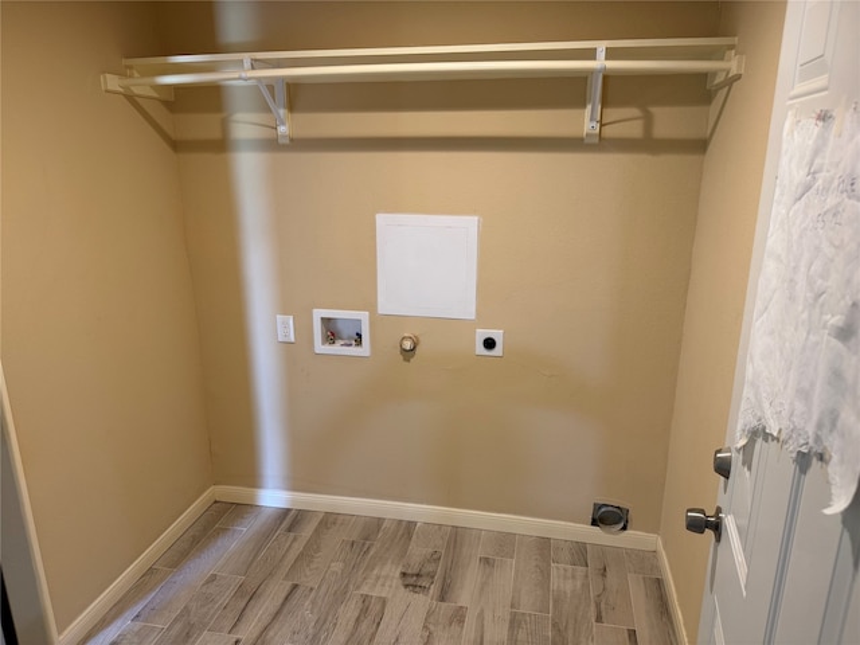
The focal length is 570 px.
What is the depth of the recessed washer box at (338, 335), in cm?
247.3
